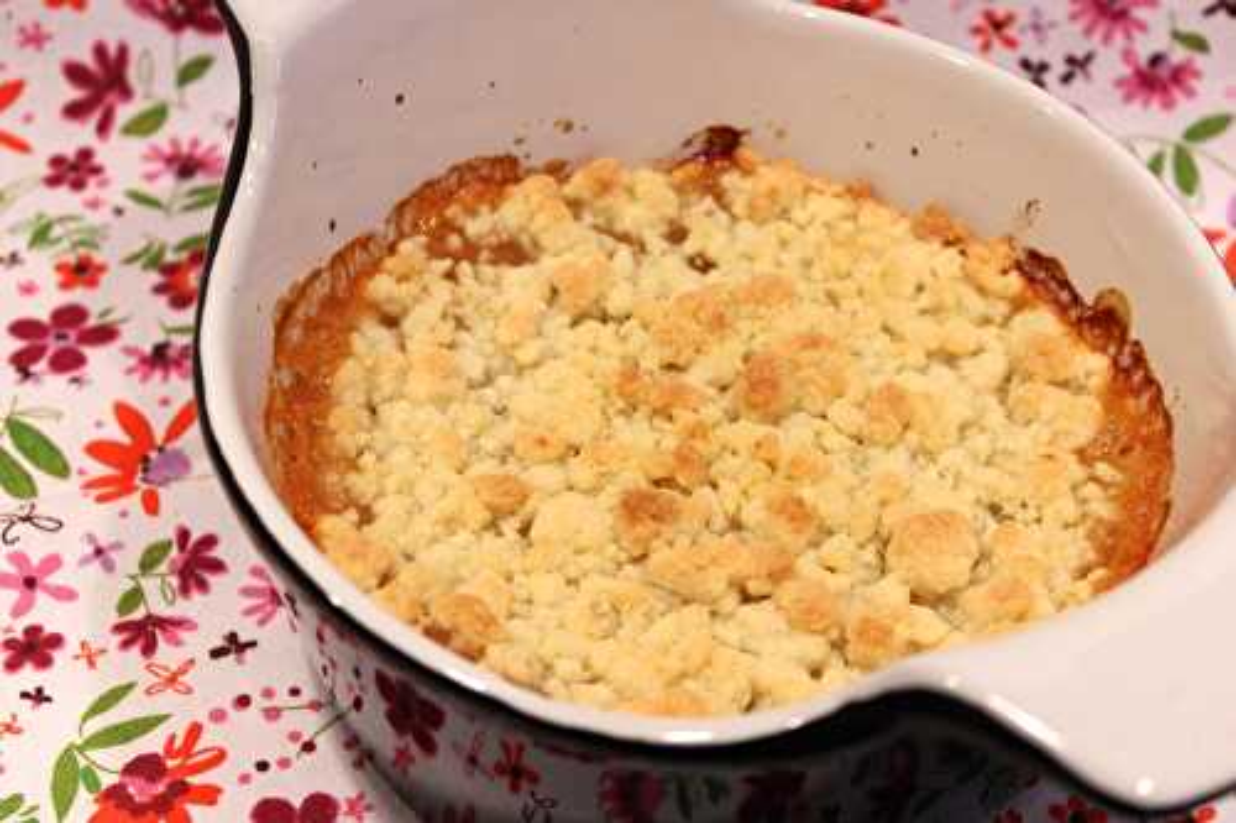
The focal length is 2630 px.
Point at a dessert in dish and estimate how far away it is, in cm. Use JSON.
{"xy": [705, 431], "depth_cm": 39.7}
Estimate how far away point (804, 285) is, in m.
0.42
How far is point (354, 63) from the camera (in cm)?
41.5
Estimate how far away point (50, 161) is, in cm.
48.8
